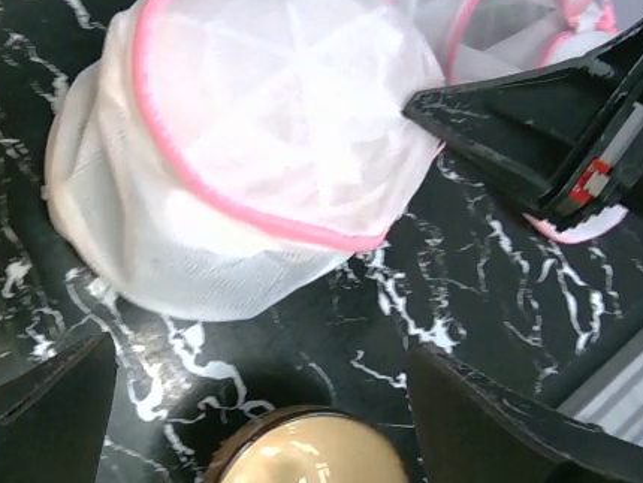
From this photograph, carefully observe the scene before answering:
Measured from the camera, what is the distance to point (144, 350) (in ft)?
1.127

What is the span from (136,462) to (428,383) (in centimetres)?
26.8

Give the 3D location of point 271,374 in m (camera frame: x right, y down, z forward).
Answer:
(-0.033, 0.088, 0.380)

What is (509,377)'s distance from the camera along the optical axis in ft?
1.537

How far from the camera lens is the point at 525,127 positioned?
11.34 inches

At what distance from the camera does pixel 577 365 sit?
0.503 meters

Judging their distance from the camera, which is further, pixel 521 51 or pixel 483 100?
pixel 521 51

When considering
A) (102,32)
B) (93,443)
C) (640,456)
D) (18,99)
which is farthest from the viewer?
(102,32)

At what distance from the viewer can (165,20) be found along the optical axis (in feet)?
0.869

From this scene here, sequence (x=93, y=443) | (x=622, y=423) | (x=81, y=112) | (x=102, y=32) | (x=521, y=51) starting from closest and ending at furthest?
(x=93, y=443) < (x=81, y=112) < (x=102, y=32) < (x=521, y=51) < (x=622, y=423)

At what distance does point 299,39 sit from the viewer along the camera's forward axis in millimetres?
282

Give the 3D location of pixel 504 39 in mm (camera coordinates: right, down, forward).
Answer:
(131, -146, 441)

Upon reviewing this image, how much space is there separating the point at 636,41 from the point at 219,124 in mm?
191

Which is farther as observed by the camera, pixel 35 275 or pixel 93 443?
pixel 35 275

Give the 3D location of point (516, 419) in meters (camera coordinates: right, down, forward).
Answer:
(0.031, 0.029, 0.096)

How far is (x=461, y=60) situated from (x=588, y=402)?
0.308m

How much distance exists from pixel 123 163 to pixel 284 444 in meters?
0.204

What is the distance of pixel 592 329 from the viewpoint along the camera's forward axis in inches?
19.98

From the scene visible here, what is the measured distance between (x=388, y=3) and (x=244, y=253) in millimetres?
152

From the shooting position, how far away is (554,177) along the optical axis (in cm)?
27.6

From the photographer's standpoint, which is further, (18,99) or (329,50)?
(18,99)

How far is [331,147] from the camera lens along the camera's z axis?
11.09 inches

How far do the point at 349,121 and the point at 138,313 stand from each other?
0.555 feet
